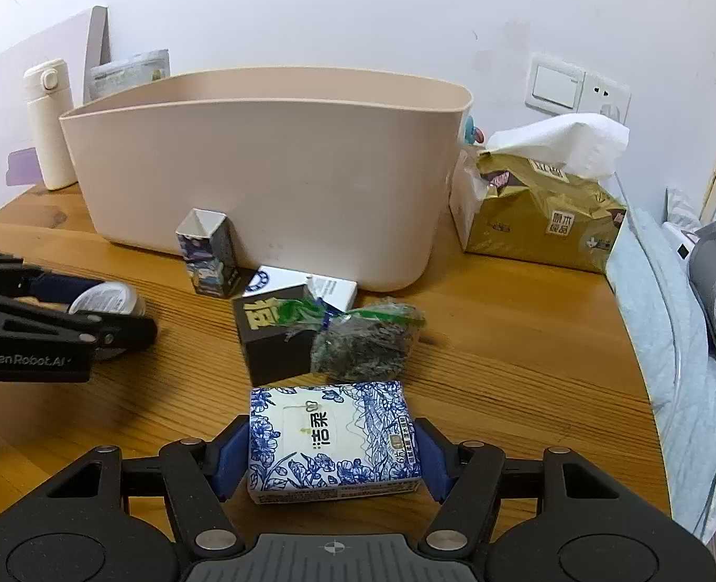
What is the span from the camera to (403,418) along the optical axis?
12.8cm

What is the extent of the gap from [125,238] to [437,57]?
1.634 feet

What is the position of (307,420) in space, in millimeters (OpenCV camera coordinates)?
(-17, 43, 125)

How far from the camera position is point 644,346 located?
0.846 ft

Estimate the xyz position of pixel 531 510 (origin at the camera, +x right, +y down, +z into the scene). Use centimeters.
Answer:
(7.4, 8.9, 13.3)

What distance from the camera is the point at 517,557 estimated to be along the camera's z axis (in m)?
0.047

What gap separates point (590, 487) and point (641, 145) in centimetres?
65.7

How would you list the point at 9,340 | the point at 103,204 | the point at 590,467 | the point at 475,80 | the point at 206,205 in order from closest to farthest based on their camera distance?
the point at 590,467
the point at 9,340
the point at 206,205
the point at 103,204
the point at 475,80

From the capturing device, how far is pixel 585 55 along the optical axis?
0.439m

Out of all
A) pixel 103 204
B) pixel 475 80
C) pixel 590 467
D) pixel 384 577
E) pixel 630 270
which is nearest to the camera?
pixel 384 577

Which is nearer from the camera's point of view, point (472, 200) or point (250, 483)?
point (250, 483)

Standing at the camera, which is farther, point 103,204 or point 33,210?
point 33,210

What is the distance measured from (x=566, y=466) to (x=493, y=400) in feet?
0.359

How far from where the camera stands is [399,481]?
113 millimetres

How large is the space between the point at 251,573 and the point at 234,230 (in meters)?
0.201

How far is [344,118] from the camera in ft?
0.543

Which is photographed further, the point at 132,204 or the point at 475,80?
the point at 475,80

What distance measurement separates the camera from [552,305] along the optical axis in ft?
0.826

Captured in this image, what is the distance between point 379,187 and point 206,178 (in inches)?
3.80

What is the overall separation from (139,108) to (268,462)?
19.6 centimetres

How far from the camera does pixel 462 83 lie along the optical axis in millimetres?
525

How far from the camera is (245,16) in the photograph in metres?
0.516

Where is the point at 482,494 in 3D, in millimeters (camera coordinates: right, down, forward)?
(26, 40, 69)
